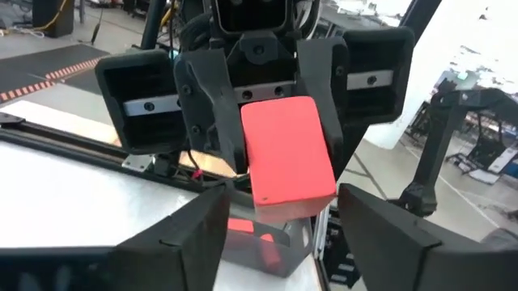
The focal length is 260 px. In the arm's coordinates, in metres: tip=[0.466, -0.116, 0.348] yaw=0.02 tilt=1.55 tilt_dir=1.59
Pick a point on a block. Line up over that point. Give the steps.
Block: pixel (288, 153)
Spot straight below the gripper: (285, 193)
Error right in the picture ≈ -0.009 m
Error up in the picture ≈ -0.010 m (measured parallel to the ground, though from here the point appears above the landing spot)
Picture right, in the arm's axes = (cos(yaw), sin(yaw)) = (cos(0.02), sin(0.02)) = (1.000, 0.020)
Picture up, in the arm's axes = (-sin(yaw), cos(yaw)) = (-0.020, 1.000)
Move = error right · picture right + error up · picture up = -0.009 · (1.000, 0.020) + (-0.010) · (-0.020, 1.000) = (-0.009, -0.010) m
Goal = tip + move = (0.466, -0.116) + (-0.009, -0.010) = (0.457, -0.126) m
Length of the move = √((-0.009)² + (-0.010)²) = 0.013 m
Already lined up (within 0.02 m)? 0.013 < 0.02, so yes
